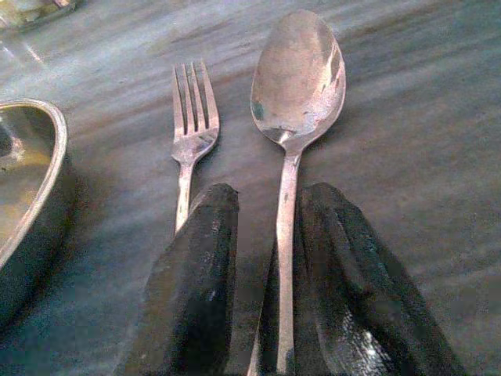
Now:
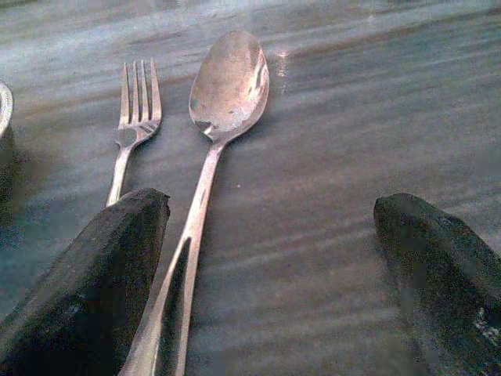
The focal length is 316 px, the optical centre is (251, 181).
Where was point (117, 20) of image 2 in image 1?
[155, 18]
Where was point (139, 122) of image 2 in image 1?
[196, 132]
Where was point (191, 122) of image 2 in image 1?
[254, 127]
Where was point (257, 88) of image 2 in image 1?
[331, 79]
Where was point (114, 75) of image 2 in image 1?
[161, 80]
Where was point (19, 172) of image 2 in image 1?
[81, 200]
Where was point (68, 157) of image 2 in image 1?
[127, 179]
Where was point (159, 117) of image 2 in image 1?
[217, 125]
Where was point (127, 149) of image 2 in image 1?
[189, 165]
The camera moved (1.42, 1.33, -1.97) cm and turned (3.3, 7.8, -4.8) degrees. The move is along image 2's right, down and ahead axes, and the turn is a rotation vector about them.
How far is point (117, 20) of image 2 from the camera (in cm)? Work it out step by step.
Same point in image 1: (155, 18)
Lens distortion: small
With the camera's turn undone = (155, 18) rotated by (-3.3, -7.8, 4.8) degrees = (123, 24)
Shift in x = 123 - 117 = 6 px, too small to triangulate
Depth: about 27.2 cm
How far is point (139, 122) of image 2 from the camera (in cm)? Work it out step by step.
Same point in image 1: (196, 132)
Lens distortion: small
With the camera's turn undone = (196, 132) rotated by (-3.3, -7.8, 4.8) degrees = (155, 143)
Shift in y = 143 - 122 = 21 px
Pixels from centre = 143 - 181 = -38 px
Depth = (focal length * move down - pixels from centre * move ahead) / shift = (316 * 1.33 - (-38) * (-1.97)) / 21 = (420.28 - 74.86) / 21 = 345.42 / 21 = 16.4 cm
